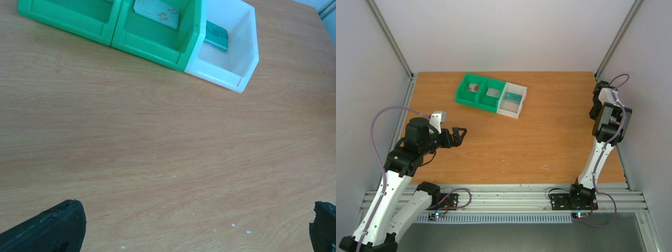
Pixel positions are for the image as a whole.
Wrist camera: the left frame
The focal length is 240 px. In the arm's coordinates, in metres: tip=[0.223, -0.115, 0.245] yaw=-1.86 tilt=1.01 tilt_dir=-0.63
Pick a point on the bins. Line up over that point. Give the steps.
Bins: pixel (154, 44)
Going straight down, the gripper lands at: (103, 237)
Gap right in the picture ≈ 0.022 m
Gap up in the picture ≈ 0.281 m
Picture right, in the arm's axes = (cos(yaw), sin(yaw)) = (cos(-1.86), sin(-1.86)) = (-0.285, -0.958)
Picture up, in the arm's axes = (-sin(yaw), cos(yaw)) = (0.958, -0.285)
Move = gap right × picture right + gap up × picture up = 0.022 × (-0.285, -0.958) + 0.281 × (0.958, -0.285) = (0.263, -0.101) m
Target = tip + move = (0.223, -0.115) + (0.263, -0.101) = (0.486, -0.216) m
Distance to move = √(0.263² + (-0.101)²) = 0.282 m
Already lined up (within 0.02 m)? 0.282 ≥ 0.02, so no
